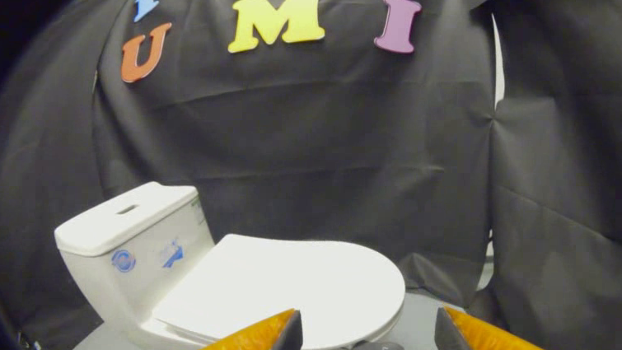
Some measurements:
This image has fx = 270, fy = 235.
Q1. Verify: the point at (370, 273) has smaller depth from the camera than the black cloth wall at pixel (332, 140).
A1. Yes.

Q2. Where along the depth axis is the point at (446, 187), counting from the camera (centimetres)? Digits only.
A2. 93.4

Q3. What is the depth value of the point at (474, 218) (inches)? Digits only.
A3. 34.2

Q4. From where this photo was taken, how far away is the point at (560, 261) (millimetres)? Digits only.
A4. 399

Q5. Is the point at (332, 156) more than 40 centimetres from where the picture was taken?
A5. Yes.

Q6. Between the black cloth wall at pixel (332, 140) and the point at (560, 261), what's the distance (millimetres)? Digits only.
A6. 924

